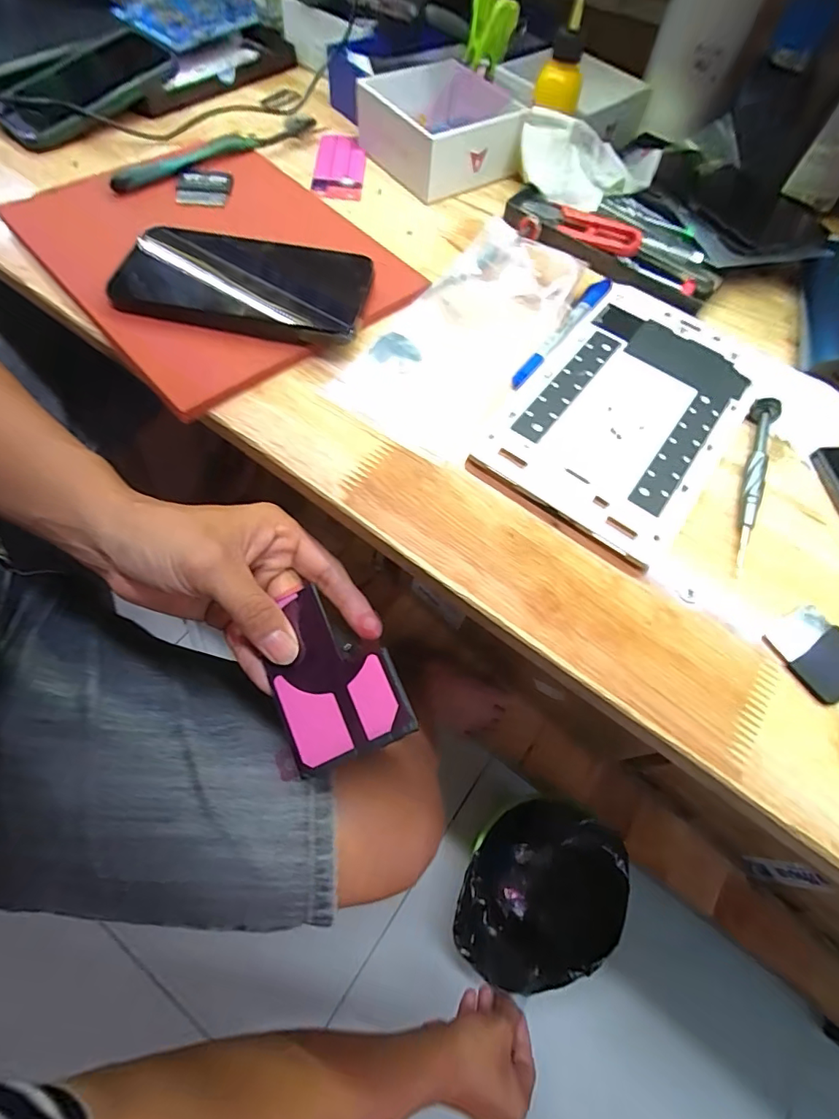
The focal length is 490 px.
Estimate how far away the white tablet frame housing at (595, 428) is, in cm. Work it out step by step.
Edges: (697, 320), (567, 525)
Physical size across the view ≈ 15.2 cm
Apparent size = √((697 − 567)² + (525 − 320)²) = 243 px
Distance = focal length × physical size ÷ apparent size = 490 × 15.2 ÷ 243 = 30.7 cm
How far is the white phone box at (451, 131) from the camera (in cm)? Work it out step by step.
Edges: (356, 112), (526, 112)
Physical size across the view ≈ 14.5 cm
Apparent size = 526 − 356 = 170 px
Distance = focal length × physical size ÷ apparent size = 490 × 14.5 ÷ 170 = 41.8 cm
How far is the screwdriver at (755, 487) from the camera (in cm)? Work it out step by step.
Edges: (775, 398), (735, 575)
Physical size across the view ≈ 10.5 cm
Apparent size = √((775 − 735)² + (575 − 398)²) = 181 px
Distance = focal length × physical size ÷ apparent size = 490 × 10.5 ÷ 181 = 28.4 cm
